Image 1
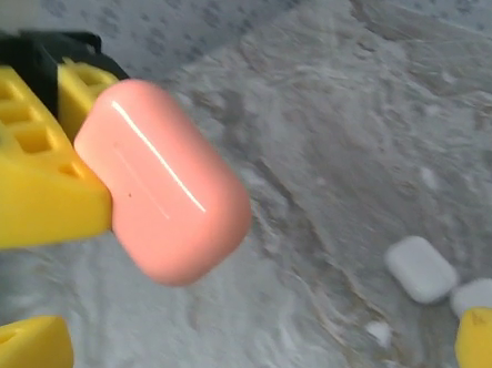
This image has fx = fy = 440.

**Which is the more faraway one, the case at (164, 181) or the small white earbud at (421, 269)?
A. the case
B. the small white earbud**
B. the small white earbud

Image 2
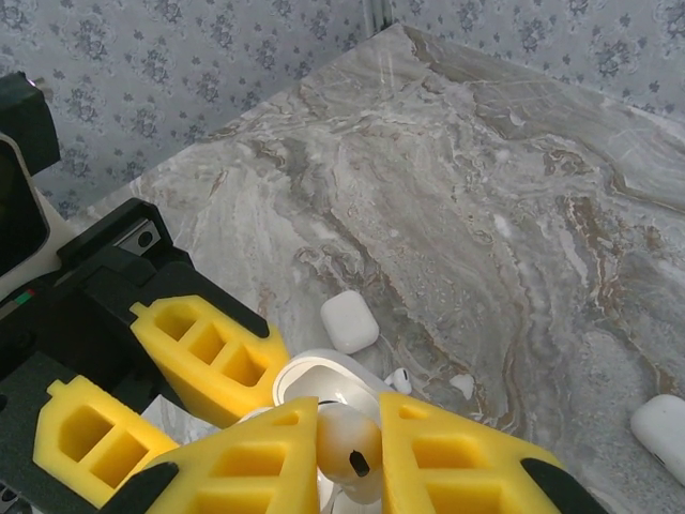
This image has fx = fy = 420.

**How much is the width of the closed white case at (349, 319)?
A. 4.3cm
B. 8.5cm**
A. 4.3cm

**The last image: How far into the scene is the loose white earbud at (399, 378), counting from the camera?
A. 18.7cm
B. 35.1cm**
B. 35.1cm

